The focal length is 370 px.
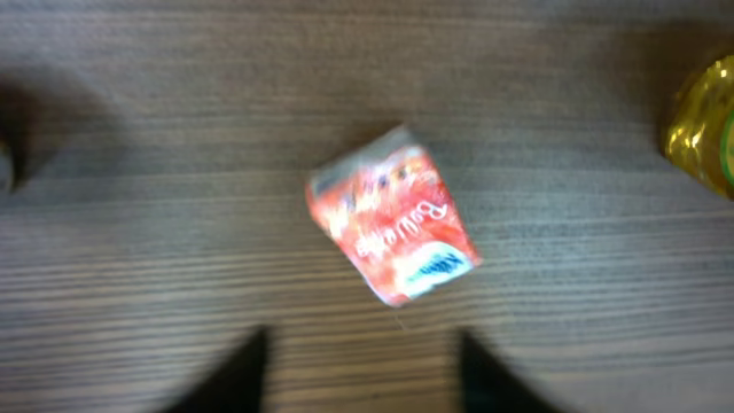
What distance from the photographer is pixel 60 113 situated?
14.9cm

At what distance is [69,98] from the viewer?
0.147 metres

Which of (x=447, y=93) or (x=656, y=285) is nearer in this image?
(x=447, y=93)

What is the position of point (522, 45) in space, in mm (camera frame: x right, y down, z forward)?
(66, -67, 154)

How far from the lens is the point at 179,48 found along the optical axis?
0.466ft

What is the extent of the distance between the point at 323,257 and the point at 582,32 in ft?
0.514

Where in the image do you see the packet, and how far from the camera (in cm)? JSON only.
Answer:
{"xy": [390, 233], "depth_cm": 16.0}

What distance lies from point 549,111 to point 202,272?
19.0 cm

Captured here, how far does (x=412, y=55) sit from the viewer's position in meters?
0.152

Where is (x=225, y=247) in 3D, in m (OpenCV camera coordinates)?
(-0.070, 0.021, 0.189)

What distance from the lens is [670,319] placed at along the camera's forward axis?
0.256 meters

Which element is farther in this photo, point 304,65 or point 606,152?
point 606,152

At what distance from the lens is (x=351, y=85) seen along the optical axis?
0.510 feet

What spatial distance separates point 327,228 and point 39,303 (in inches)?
6.52

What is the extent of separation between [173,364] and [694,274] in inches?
13.14

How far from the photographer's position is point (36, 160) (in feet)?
0.516

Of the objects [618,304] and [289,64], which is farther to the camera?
[618,304]

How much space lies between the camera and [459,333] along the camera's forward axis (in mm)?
241
